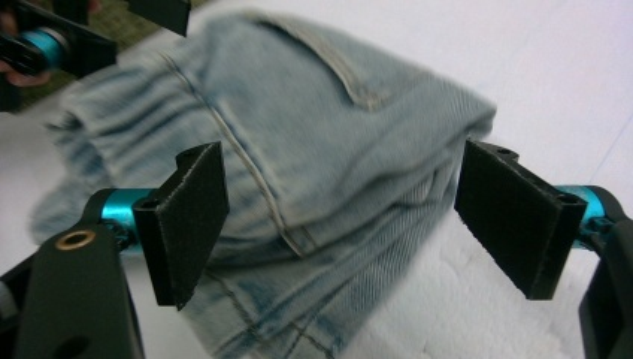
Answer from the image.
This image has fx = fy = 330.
Which lies at a shorter distance from the camera: the surface at (45, 281) or the jeans located at (299, 150)? Tell me briefly.
The surface at (45, 281).
the depth at the surface at (133, 21)? [centimeters] Tell me briefly.
About 30.1 cm.
Let me know the depth of the surface at (426, 310). [centimeters] Answer in a sentence.
It's roughly 13.4 cm from the lens.
Which is closer: the surface at (379, 256), the surface at (52, 340)? Tell me briefly.
Looks like the surface at (52, 340).
How far into the scene is the surface at (448, 106), counting from the camera? [centimeters] Answer in a sentence.
Its depth is about 14.1 cm.
how far away is the surface at (439, 174) from the camera in this shot
[centimeters] Answer in a sentence.
That's 14.4 cm.
